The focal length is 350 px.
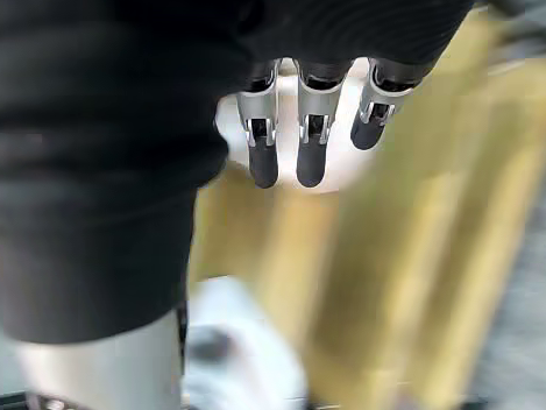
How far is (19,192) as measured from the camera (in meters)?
0.044

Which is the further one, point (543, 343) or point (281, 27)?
point (543, 343)

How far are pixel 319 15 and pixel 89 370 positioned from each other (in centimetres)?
6.9

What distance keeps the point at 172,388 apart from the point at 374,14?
0.078 m

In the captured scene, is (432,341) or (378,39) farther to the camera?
(432,341)

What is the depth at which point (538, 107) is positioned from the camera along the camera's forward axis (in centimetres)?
45.7

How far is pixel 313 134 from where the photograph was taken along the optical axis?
15.1cm

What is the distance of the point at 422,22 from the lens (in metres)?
0.069

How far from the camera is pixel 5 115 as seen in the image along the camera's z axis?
0.041 metres

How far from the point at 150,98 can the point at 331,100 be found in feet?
0.312

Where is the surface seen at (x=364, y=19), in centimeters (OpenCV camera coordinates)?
(1.8, -3.6, 6.7)

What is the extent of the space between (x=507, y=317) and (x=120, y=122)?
0.661 meters

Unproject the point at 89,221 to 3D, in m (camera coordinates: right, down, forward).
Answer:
(-0.024, 0.002, 0.047)

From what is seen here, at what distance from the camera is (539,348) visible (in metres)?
0.503

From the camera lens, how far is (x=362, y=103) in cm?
14.0

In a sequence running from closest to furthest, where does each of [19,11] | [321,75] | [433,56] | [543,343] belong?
[19,11]
[433,56]
[321,75]
[543,343]

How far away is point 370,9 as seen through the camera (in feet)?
0.211

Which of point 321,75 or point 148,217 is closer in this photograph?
point 148,217

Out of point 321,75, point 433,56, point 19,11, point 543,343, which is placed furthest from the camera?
point 543,343

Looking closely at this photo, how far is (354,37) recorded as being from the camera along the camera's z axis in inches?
2.80

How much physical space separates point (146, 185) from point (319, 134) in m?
0.111

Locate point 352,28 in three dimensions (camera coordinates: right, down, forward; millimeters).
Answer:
(16, -35, 68)
